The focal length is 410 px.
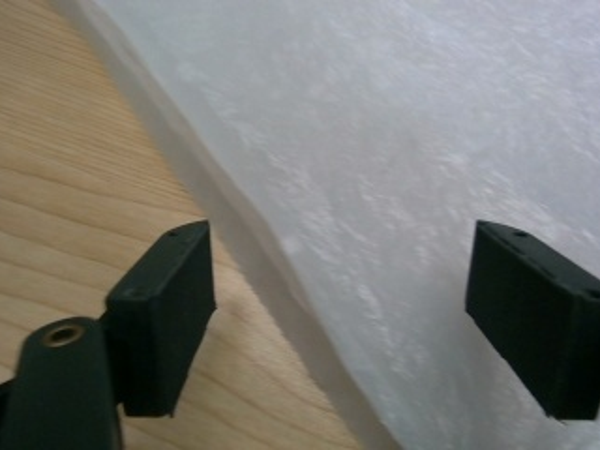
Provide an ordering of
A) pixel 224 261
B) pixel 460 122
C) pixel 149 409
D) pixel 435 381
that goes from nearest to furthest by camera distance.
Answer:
pixel 149 409 → pixel 435 381 → pixel 224 261 → pixel 460 122

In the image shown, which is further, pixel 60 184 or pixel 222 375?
pixel 60 184

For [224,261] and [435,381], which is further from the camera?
[224,261]

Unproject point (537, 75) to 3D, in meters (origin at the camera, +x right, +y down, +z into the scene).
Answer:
(0.088, -0.055, 0.149)

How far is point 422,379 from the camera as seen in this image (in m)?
0.100

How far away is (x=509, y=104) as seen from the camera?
0.469ft

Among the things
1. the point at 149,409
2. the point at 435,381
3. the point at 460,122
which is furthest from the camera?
the point at 460,122

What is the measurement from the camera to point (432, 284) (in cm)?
11.2

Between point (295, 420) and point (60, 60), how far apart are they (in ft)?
0.548

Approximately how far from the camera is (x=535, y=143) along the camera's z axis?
0.133 m

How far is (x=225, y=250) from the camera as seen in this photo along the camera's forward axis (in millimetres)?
122

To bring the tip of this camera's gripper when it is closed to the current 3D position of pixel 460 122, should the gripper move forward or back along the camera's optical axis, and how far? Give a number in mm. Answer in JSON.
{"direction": "forward", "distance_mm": 28}

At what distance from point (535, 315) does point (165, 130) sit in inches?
5.01

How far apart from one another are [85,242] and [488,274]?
0.113 m

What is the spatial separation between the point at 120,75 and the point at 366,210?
0.113 m

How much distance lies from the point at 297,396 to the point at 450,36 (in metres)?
0.149

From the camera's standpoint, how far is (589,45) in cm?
15.5

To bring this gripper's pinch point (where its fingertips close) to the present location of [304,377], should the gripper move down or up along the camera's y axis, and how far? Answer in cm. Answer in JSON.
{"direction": "down", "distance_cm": 3.2}

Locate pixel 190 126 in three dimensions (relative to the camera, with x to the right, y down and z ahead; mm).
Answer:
(-39, -35, 147)

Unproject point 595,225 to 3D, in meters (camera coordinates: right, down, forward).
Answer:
(0.086, 0.000, 0.117)

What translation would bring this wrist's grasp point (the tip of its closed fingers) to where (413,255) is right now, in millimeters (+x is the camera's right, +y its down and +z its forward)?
(22, 3, 4)

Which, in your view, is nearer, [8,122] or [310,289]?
[310,289]

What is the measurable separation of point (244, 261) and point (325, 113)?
63 mm

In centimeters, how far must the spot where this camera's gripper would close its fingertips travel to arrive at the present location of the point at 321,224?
1.4

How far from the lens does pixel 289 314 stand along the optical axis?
4.38 inches

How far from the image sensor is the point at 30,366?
0.187 ft

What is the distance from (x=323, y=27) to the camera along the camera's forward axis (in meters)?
0.172
